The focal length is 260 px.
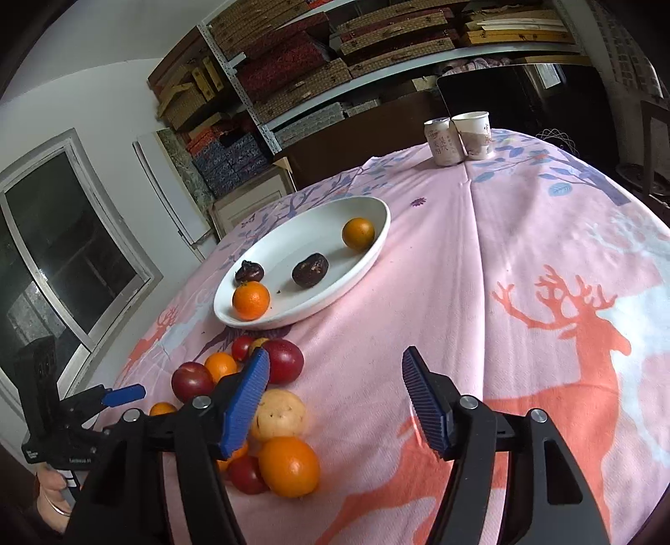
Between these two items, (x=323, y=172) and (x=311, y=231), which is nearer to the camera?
(x=311, y=231)

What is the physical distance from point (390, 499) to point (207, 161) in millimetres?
1875

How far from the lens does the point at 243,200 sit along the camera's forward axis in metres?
1.418

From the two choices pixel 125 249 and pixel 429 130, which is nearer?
pixel 429 130

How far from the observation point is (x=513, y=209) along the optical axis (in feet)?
0.754

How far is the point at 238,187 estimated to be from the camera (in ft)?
4.662

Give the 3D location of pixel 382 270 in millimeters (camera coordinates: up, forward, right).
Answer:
(16, 265, 48)

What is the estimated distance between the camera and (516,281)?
6.56 inches

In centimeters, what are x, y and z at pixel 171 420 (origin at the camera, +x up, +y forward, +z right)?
(-4.6, 6.6, -5.6)

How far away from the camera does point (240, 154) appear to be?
4.520ft

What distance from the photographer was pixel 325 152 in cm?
120.7

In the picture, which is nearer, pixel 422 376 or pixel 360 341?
pixel 422 376

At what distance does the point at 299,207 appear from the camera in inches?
24.55

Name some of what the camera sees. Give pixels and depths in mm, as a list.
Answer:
- can [440,141]: 393 mm
- pale fruit [280,415]: 149 mm
- big orange [288,466]: 114 mm

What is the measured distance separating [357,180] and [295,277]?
0.374 meters

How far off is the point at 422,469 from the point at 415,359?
6.6 cm

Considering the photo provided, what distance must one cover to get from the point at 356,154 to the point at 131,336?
1.462 meters

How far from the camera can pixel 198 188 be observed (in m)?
1.505
